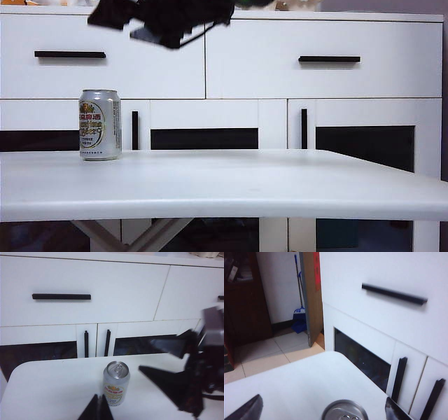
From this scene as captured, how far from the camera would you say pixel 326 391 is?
14.40 inches

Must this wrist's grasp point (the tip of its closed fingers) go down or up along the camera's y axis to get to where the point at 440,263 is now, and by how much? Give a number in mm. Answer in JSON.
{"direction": "up", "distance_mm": 145}

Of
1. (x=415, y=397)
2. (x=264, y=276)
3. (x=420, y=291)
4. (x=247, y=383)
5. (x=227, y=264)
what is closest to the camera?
(x=420, y=291)

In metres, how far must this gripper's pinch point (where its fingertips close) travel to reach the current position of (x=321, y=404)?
0.264

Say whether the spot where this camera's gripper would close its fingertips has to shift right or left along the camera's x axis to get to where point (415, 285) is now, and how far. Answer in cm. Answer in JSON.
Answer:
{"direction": "right", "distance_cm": 14.4}

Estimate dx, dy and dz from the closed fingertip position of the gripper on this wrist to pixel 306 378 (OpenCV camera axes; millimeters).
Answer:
(-71, 71, 306)

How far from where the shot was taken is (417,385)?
1.100ft

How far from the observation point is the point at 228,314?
1728 millimetres

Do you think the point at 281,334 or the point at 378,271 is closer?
the point at 378,271

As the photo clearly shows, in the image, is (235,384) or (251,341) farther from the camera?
(251,341)

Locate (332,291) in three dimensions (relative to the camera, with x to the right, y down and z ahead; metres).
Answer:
(-0.019, -0.141, 0.514)

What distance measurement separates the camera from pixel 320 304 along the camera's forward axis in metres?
1.980

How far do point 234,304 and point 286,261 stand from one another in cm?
78.1

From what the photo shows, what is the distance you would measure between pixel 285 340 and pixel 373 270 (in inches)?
74.73

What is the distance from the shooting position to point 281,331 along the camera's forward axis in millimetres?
2264

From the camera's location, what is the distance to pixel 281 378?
40.2 cm

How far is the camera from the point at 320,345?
6.346 ft

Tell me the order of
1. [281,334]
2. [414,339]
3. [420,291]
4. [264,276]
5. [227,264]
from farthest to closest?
[281,334] > [264,276] > [227,264] > [414,339] > [420,291]

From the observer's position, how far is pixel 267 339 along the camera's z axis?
6.833 ft

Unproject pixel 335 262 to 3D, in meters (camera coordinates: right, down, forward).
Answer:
(-0.007, -0.208, 0.456)

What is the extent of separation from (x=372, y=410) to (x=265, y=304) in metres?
1.931

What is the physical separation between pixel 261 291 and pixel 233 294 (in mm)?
281

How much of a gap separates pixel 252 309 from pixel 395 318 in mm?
1905

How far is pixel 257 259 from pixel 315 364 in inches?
70.30

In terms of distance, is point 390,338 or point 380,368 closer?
point 390,338

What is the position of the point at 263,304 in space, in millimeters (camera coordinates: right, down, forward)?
(-890, -372, 1907)

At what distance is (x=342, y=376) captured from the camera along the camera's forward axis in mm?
408
